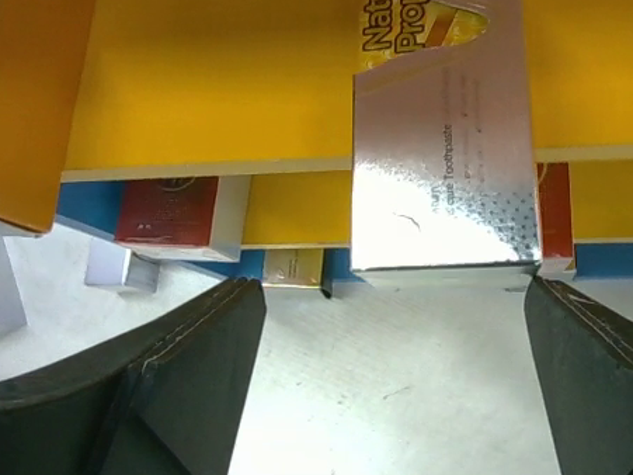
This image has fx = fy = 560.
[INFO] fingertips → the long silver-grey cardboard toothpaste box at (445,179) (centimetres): 3
